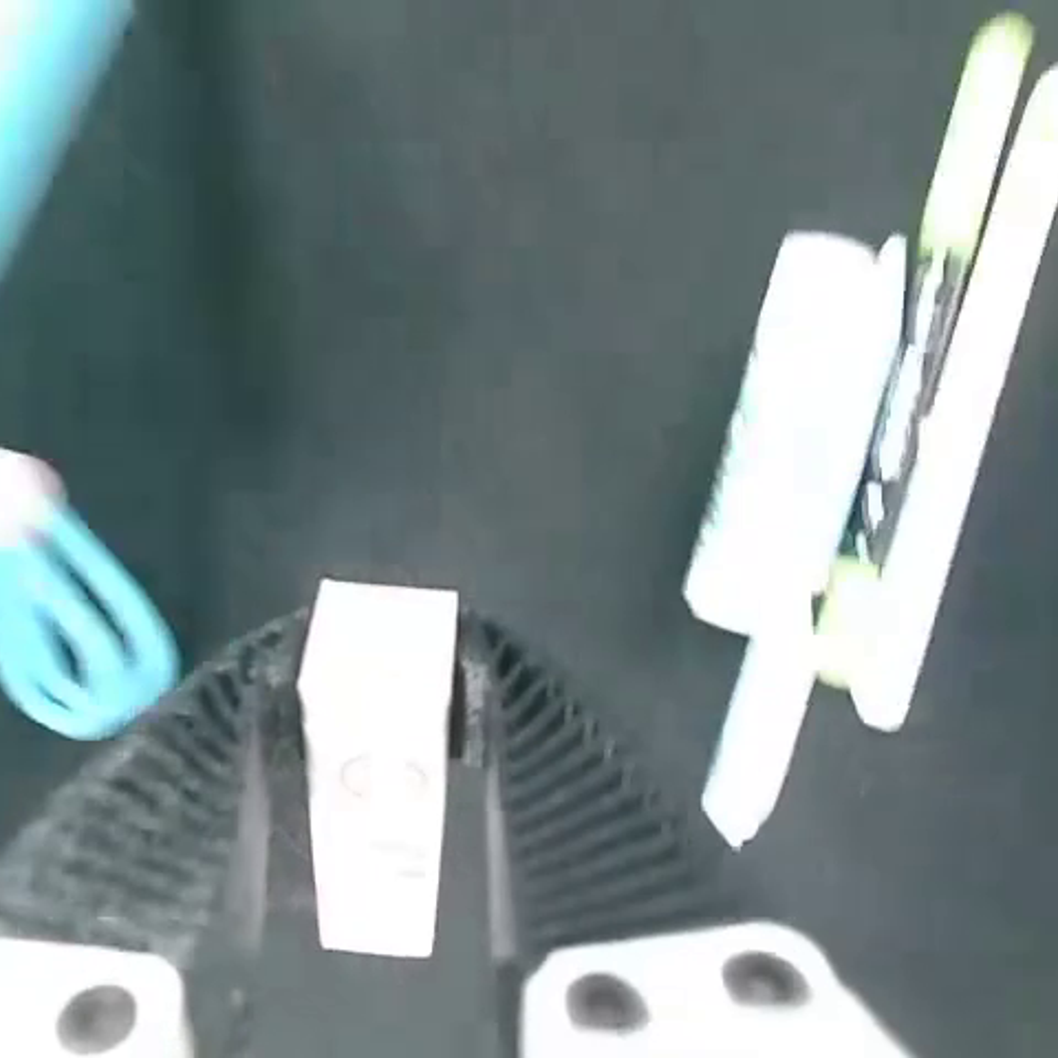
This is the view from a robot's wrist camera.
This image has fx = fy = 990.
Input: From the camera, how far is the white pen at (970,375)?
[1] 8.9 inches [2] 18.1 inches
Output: [1]
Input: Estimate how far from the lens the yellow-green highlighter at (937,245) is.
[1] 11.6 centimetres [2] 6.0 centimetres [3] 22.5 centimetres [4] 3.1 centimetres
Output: [3]
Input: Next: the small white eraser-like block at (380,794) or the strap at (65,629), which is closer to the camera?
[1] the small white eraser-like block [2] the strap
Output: [1]
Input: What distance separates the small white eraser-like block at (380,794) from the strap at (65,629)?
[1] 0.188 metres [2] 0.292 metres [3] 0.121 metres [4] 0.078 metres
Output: [3]
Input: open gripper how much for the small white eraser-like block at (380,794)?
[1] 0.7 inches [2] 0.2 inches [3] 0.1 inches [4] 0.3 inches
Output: [1]
